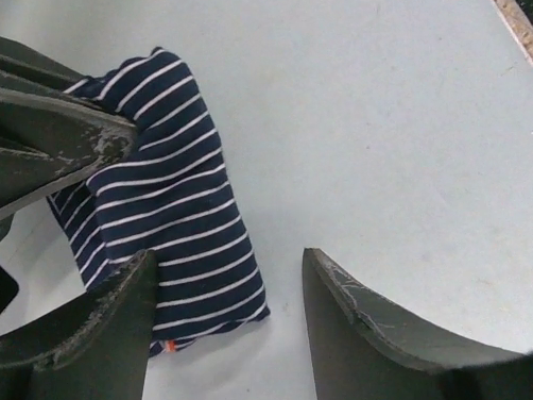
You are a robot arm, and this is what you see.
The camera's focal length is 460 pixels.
> Depth of the striped cloth seen at 156,205 from the viewer? [centimetres]
15.9 cm.
> Is the striped cloth seen at 156,205 on the gripper's right or left side?
Left.
